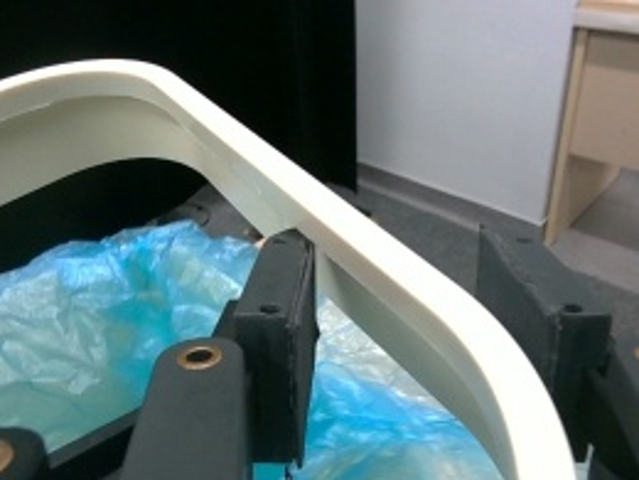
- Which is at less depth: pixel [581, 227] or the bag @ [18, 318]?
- The bag @ [18, 318].
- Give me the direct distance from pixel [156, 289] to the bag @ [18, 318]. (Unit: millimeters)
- 42 millimeters.
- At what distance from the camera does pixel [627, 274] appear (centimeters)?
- 148.9 centimeters.
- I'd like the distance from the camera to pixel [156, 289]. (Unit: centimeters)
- 18.9 centimeters.
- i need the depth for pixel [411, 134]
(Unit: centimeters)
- 182.3 centimeters.
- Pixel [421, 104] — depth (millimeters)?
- 1736 millimeters.
